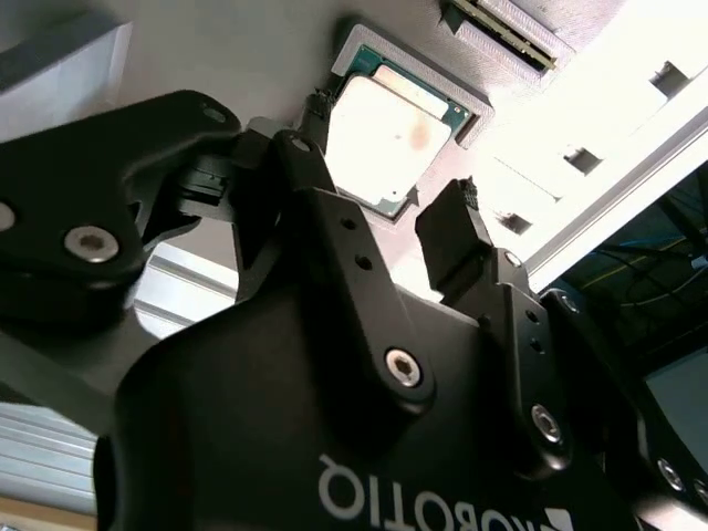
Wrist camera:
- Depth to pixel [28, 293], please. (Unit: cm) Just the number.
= 6.1
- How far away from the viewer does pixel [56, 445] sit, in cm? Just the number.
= 37.7
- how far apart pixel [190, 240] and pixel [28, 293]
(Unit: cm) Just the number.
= 16.0
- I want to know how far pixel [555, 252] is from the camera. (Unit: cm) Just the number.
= 21.9
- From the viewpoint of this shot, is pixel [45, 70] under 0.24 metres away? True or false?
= True
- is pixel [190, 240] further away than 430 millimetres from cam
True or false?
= False
